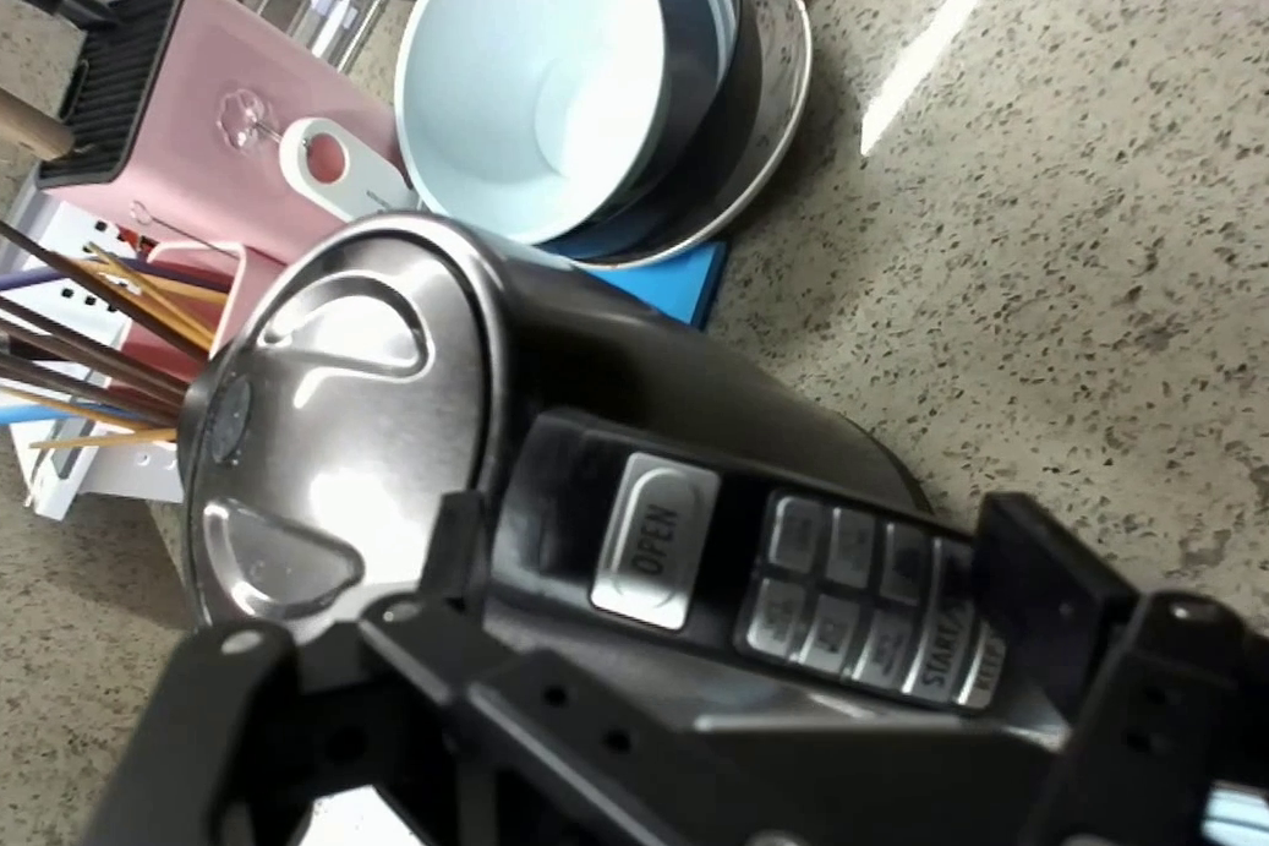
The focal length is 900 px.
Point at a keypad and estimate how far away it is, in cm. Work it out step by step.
Pixel: (860, 616)
Edge pixels: (861, 684), (901, 521)
Size in pixels = sqrt((901 - 861)^2 + (684 - 521)^2) = 168 px
Actual size: about 3.1 cm
Depth = focal length * actual size / size in pixels = 900 * 3.1 / 168 = 16.6 cm
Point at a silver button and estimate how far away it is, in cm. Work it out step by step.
Pixel: (649, 565)
Edge pixels: (635, 618), (676, 462)
Size in pixels = sqrt((676 - 635)^2 + (618 - 462)^2) = 161 px
Actual size: about 3.0 cm
Depth = focal length * actual size / size in pixels = 900 * 3.0 / 161 = 16.8 cm
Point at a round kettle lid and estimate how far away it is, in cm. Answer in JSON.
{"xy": [339, 420], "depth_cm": 19.8}
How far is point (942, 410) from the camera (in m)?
0.365
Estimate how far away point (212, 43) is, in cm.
37.2
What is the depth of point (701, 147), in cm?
39.4
